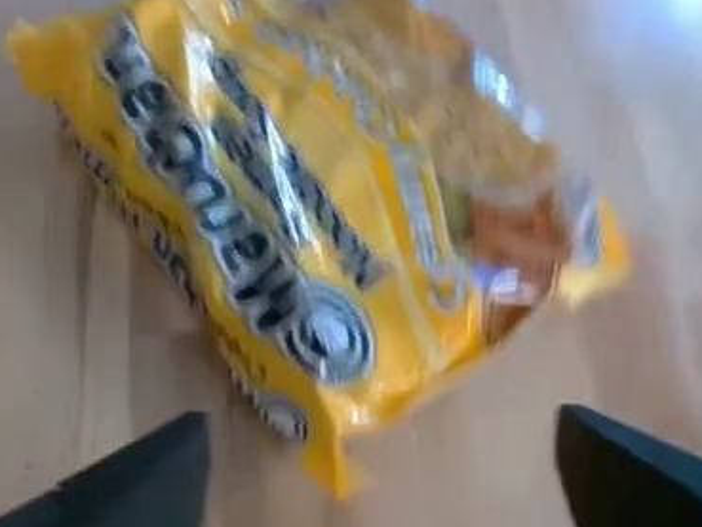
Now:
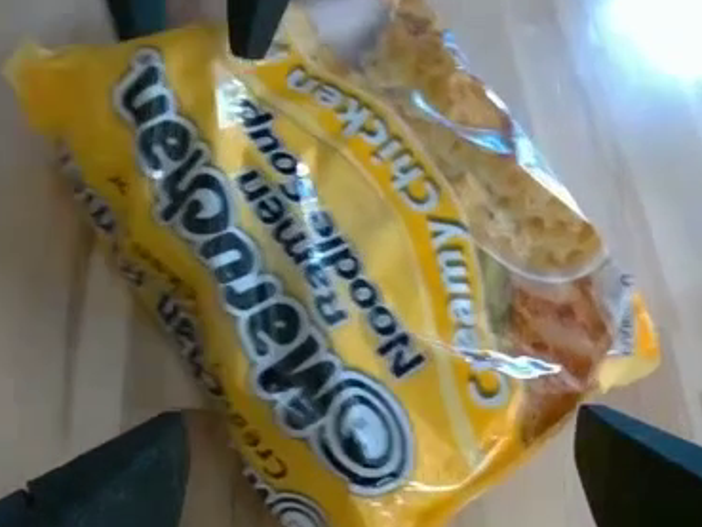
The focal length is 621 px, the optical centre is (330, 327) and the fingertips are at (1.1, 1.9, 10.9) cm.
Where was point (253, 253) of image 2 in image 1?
[226, 189]
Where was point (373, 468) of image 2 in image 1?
[338, 366]
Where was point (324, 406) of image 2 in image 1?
[291, 315]
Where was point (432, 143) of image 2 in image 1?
[392, 79]
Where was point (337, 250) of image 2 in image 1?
[302, 180]
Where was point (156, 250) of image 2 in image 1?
[145, 194]
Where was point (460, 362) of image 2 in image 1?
[420, 275]
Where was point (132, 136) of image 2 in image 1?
[115, 94]
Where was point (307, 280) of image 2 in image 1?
[274, 208]
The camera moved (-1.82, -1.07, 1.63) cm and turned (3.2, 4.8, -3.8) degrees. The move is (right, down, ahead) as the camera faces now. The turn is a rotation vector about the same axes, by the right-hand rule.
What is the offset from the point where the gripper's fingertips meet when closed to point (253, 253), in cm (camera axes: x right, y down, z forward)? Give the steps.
Match in image 1: (226, 189)
Lens distortion: small
Corrected for the turn = (226, 189) rotated by (-3.2, -4.8, 3.8) degrees = (181, 215)
Parallax in x = 181 - 253 = -72 px
Pixels from centre = 181 - 330 = -149 px
Depth = (focal length · move right - pixels from centre · move ahead) / parallax = (621 · (-1.82) - (-149) · 1.63) / (-72) = (-1130.22 - (-242.87)) / (-72) = -887.35 / (-72) = 12.3 cm
Right of the camera = (x - centre x) · depth / focal length = (253 - 330) · 12.3 / 621 = -1.5 cm
Down from the camera = (y - centre y) · depth / focal length = (253 - 327) · 12.3 / 621 = -1.5 cm
From the fingertips = (right, down, depth) - fingertips = (-1.5, -1.5, 12.3) - (1.1, 1.9, 10.9) = (-2.6, -3.4, 1.4) cm
Between the fingers? no
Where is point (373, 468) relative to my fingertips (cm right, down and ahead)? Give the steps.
Match in image 1: (338, 366)
Lens distortion: small
Corrected for the turn = (338, 366) rotated by (-3.2, -4.8, 3.8) degrees = (282, 400)
Parallax in x = 282 - 373 = -91 px
Pixels from centre = 282 - 330 = -48 px
Depth = (focal length · move right - pixels from centre · move ahead) / parallax = (621 · (-1.82) - (-48) · 1.63) / (-91) = (-1130.22 - (-78.24)) / (-91) = -1051.98 / (-91) = 11.6 cm
Right of the camera = (x - centre x) · depth / focal length = (373 - 330) · 11.6 / 621 = 0.8 cm
Down from the camera = (y - centre y) · depth / focal length = (468 - 327) · 11.6 / 621 = 2.6 cm
From the fingertips = (right, down, depth) - fingertips = (0.8, 2.6, 11.6) - (1.1, 1.9, 10.9) = (-0.3, 0.7, 0.7) cm
Between the fingers? yes
